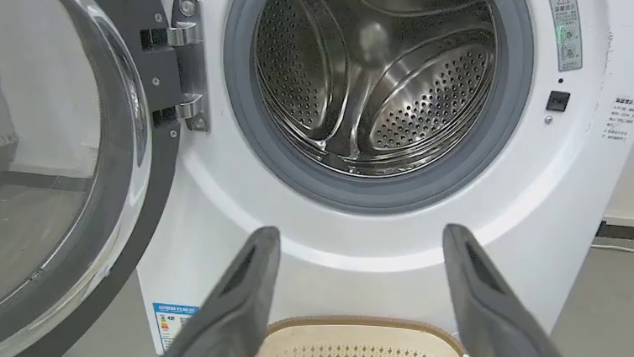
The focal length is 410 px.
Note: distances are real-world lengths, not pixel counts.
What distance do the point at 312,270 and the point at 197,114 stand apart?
0.792 feet

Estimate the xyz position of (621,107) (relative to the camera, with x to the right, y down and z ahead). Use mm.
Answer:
(331, -80, 413)

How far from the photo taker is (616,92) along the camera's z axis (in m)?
0.407

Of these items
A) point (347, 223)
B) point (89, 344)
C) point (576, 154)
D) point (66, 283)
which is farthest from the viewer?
point (89, 344)

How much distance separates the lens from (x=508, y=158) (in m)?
0.475

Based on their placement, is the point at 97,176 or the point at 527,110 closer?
the point at 97,176

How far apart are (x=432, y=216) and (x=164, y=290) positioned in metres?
0.388

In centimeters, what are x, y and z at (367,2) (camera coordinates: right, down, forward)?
(8.6, -29.6, 71.2)

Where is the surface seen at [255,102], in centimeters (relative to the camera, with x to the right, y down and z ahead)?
(-6.9, -8.5, 49.2)

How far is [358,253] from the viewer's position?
0.553 metres

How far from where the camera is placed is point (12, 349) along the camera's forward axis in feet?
0.931

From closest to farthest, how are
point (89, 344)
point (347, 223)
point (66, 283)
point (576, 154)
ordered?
point (66, 283) → point (576, 154) → point (347, 223) → point (89, 344)

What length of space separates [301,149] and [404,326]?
289 millimetres

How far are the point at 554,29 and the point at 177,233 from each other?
0.504 metres

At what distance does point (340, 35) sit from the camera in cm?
75.3

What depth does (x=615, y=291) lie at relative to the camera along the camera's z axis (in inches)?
33.92

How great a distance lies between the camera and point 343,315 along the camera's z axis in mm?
582

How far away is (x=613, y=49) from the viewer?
39.2 centimetres

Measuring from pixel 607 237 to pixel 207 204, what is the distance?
3.603 ft

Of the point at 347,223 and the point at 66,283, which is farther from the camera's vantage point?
the point at 347,223

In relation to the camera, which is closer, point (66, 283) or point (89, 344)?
point (66, 283)

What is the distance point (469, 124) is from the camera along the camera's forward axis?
1.655ft

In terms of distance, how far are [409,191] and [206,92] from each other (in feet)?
0.870
